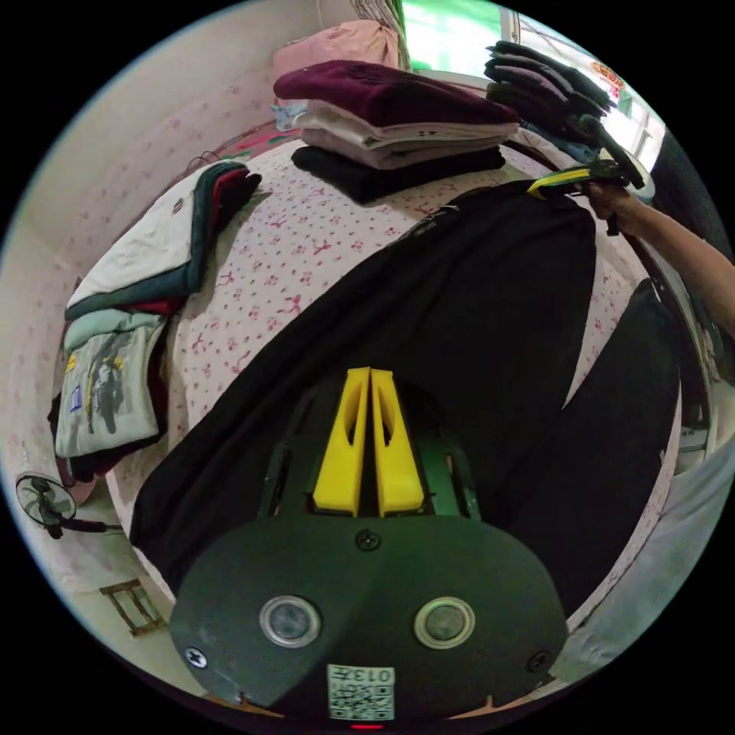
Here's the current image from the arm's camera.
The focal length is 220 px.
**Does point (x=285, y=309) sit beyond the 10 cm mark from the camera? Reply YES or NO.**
YES.

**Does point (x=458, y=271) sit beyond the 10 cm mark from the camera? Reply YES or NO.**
YES.

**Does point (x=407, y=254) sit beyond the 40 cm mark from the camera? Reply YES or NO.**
NO.

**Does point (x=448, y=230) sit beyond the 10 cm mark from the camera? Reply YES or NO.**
YES.

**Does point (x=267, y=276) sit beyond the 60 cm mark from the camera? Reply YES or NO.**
NO.

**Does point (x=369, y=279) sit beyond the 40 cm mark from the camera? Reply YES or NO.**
NO.

